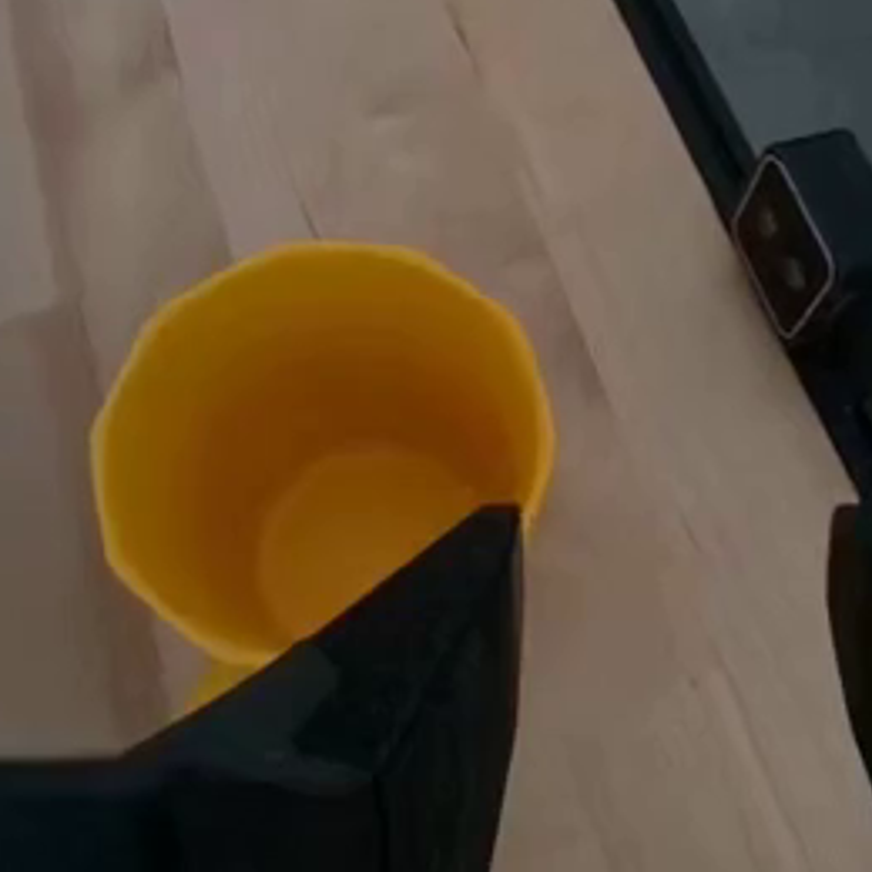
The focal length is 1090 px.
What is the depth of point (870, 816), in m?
0.280
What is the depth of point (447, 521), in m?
0.301
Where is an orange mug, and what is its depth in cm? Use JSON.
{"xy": [323, 417], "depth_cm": 28.1}
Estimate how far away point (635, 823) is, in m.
0.275
